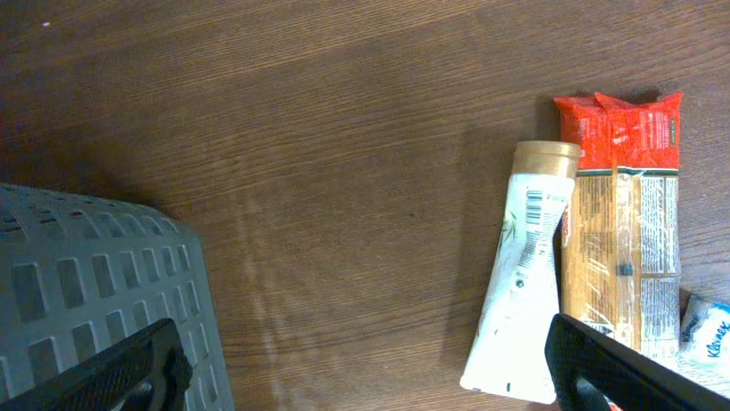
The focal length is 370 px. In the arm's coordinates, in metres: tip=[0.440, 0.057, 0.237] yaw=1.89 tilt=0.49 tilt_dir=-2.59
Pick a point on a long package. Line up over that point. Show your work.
Long package: pixel (619, 280)
Going straight down, the gripper lands at: (399, 249)
Gap right in the image ≈ 0.173 m
Gap up in the image ≈ -0.018 m
Image right, in the arm's axes = (cos(yaw), sin(yaw)) = (cos(1.89), sin(1.89)) = (-0.314, 0.949)
Image up, in the arm's axes = (-sin(yaw), cos(yaw)) = (-0.949, -0.314)
Move = gap right × image right + gap up × image up = 0.173 × (-0.314, 0.949) + (-0.018) × (-0.949, -0.314) = (-0.037, 0.170) m
Goal = tip + move = (0.440, 0.057) + (-0.037, 0.170) = (0.403, 0.227) m
Distance to move = √((-0.037)² + 0.170²) = 0.174 m
Lined up before moving (within 0.02 m)? 0.174 ≥ 0.02, so no
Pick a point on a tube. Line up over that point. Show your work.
Tube: pixel (505, 371)
Going straight down, the gripper lands at: (399, 249)
Gap right in the image ≈ 0.091 m
Gap up in the image ≈ -0.098 m
Image right, in the arm's axes = (cos(yaw), sin(yaw)) = (cos(1.89), sin(1.89)) = (-0.314, 0.949)
Image up, in the arm's axes = (-sin(yaw), cos(yaw)) = (-0.949, -0.314)
Move = gap right × image right + gap up × image up = 0.091 × (-0.314, 0.949) + (-0.098) × (-0.949, -0.314) = (0.064, 0.117) m
Goal = tip + move = (0.440, 0.057) + (0.064, 0.117) = (0.504, 0.174) m
Distance to move = √(0.064² + 0.117²) = 0.133 m
Lined up before moving (within 0.02 m)? 0.133 ≥ 0.02, so no
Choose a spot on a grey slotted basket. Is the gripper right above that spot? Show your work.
Grey slotted basket: pixel (103, 267)
Going straight down, the gripper lands at: (399, 249)
Gap right in the image ≈ -0.171 m
Gap up in the image ≈ 0.000 m
Image right, in the arm's axes = (cos(yaw), sin(yaw)) = (cos(1.89), sin(1.89)) = (-0.314, 0.949)
Image up, in the arm's axes = (-sin(yaw), cos(yaw)) = (-0.949, -0.314)
Move = gap right × image right + gap up × image up = -0.171 × (-0.314, 0.949) + 0.000 × (-0.949, -0.314) = (0.054, -0.162) m
Goal = tip + move = (0.440, 0.057) + (0.054, -0.162) = (0.494, -0.105) m
Distance to move = √(0.054² + (-0.162)²) = 0.171 m
Lined up (within 0.02 m)? 0.171 ≥ 0.02, so no
